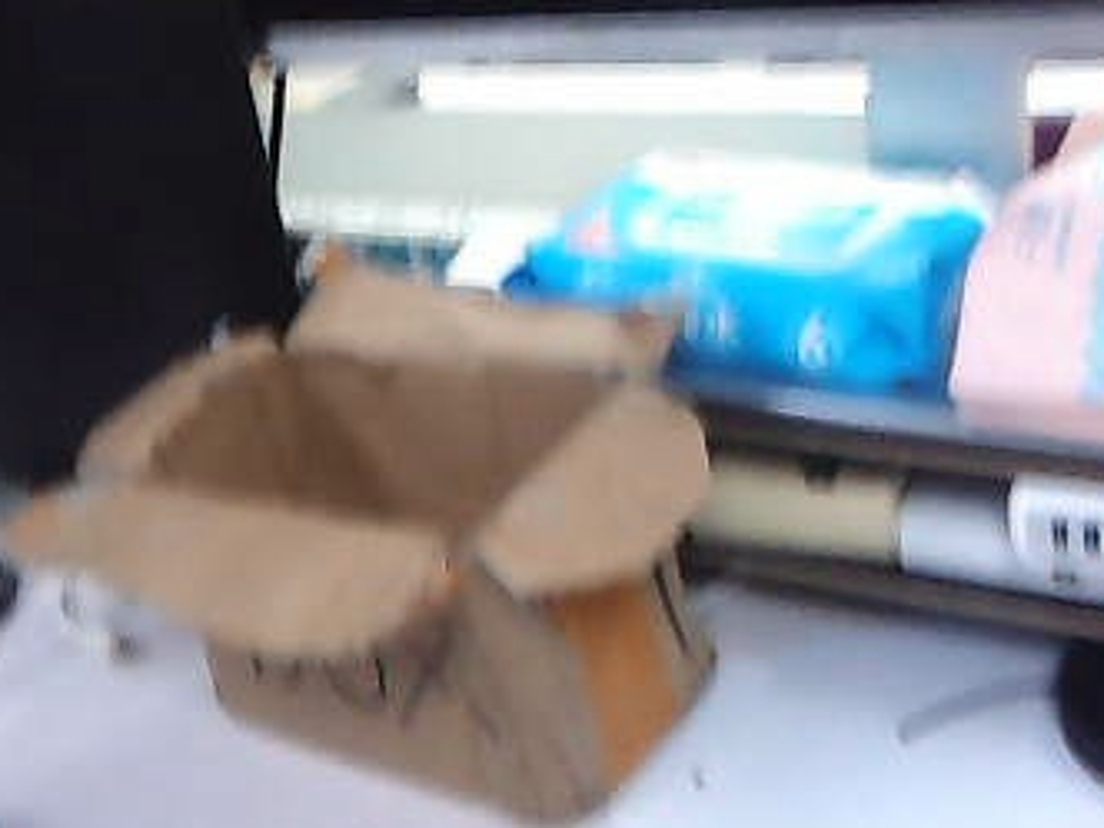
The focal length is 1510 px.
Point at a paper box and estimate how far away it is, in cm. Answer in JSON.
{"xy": [344, 550], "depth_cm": 54.1}
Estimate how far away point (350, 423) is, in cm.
69.5
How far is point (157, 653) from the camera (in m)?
0.74
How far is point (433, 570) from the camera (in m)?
0.51
